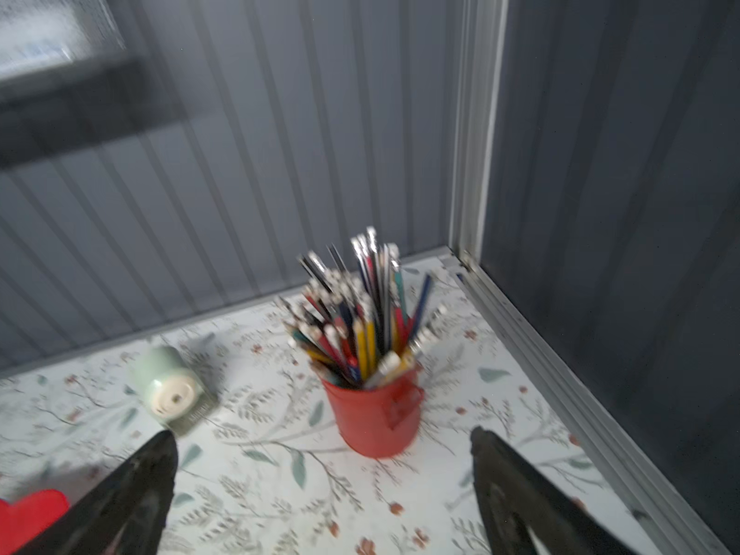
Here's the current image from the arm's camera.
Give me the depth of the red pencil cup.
About 266 mm from the camera.

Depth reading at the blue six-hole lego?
I can't find the blue six-hole lego in this picture.

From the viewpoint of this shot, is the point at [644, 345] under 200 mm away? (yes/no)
no

